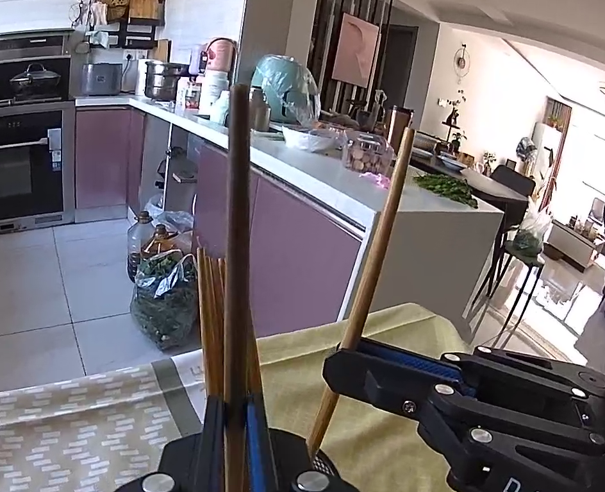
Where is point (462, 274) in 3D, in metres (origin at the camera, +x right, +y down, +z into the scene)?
(0.475, 0.070, 1.099)

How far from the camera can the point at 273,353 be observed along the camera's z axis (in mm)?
424

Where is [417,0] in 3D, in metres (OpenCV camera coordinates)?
(1.396, -2.765, 3.677)

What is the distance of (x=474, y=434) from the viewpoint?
0.320 feet

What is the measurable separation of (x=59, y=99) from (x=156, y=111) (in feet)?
2.524

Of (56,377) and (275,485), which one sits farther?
(56,377)

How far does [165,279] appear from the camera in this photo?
134.9 centimetres

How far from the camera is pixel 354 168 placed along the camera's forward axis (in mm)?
1036

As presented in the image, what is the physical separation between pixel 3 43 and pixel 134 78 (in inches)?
37.56

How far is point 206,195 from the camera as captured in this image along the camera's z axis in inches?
53.82

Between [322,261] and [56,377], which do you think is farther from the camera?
[56,377]

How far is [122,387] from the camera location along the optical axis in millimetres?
322

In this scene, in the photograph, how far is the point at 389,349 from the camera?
6.09 inches

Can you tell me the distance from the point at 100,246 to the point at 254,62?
4.214 ft

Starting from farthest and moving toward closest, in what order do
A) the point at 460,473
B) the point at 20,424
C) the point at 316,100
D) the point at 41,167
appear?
the point at 41,167
the point at 316,100
the point at 20,424
the point at 460,473

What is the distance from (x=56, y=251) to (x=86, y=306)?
58.4 centimetres

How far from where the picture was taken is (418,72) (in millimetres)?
4267
